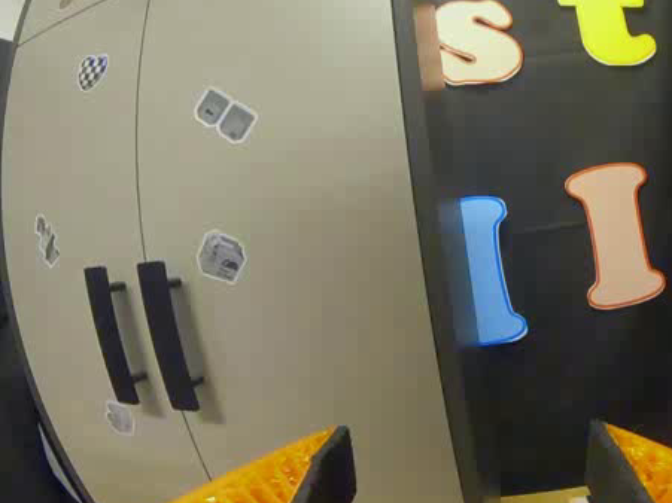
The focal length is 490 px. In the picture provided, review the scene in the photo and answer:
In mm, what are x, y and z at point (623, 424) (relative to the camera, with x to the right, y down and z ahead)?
(600, 450, 849)

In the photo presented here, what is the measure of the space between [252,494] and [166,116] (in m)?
0.427

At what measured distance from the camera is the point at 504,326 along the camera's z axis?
882 millimetres

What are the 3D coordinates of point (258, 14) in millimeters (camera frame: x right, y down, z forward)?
(-87, -246, 398)

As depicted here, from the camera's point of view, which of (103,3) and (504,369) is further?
(504,369)

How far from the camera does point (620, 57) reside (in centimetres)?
82.3

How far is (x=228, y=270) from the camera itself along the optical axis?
430mm

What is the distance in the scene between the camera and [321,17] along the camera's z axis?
1.230 feet

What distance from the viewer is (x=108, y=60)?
49.2 cm

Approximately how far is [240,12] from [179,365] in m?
0.390

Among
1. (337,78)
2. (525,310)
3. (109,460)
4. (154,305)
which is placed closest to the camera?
(337,78)

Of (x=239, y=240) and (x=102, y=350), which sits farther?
(x=102, y=350)

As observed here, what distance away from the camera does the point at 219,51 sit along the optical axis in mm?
416

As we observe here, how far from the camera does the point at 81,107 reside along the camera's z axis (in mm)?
505

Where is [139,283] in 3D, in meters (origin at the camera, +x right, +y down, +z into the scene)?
(-0.205, 0.037, 0.465)

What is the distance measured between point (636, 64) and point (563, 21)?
0.653ft

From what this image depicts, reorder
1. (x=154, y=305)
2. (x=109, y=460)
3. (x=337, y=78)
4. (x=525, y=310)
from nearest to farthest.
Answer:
(x=337, y=78) → (x=154, y=305) → (x=109, y=460) → (x=525, y=310)

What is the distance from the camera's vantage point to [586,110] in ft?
2.792

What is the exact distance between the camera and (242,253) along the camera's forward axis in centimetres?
42.1

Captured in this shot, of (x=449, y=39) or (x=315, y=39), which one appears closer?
(x=315, y=39)

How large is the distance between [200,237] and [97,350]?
0.243 meters

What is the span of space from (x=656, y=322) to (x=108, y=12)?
1.140 metres

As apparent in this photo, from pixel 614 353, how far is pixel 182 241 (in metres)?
0.859
